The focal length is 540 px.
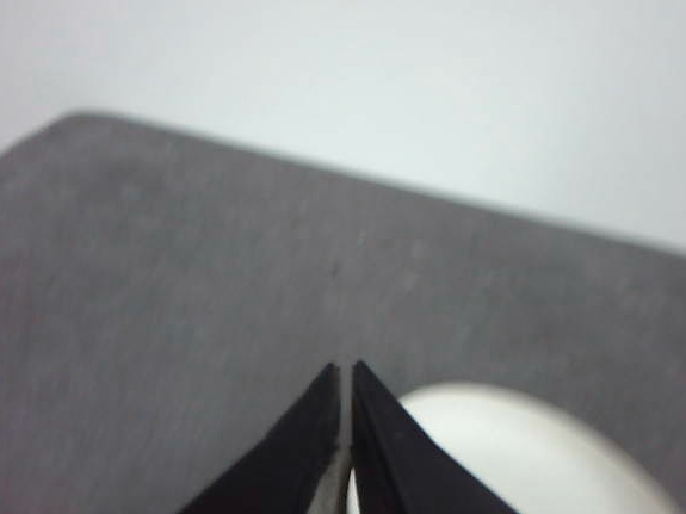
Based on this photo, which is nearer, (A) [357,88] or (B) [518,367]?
(B) [518,367]

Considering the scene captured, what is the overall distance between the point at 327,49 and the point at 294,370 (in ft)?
1.483

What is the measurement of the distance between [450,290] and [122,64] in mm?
495

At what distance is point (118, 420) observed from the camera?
1.027 ft

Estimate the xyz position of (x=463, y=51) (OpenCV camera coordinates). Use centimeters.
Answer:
(15.2, -25.9, 68.1)

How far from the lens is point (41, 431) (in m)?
0.295

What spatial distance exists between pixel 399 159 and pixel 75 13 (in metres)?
0.443

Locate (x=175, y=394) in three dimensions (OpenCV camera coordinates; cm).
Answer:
(-10.4, 8.6, 34.2)

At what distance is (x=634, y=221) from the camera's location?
802 mm

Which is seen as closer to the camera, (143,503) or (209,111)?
(143,503)

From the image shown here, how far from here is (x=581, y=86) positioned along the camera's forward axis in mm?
699

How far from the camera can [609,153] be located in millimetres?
748

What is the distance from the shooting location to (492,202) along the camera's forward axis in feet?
2.569

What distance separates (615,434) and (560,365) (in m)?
0.080

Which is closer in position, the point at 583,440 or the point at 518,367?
the point at 583,440

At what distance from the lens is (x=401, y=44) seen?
0.679 meters

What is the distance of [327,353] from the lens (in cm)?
41.6

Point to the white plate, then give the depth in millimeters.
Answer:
(517, 464), 365 millimeters
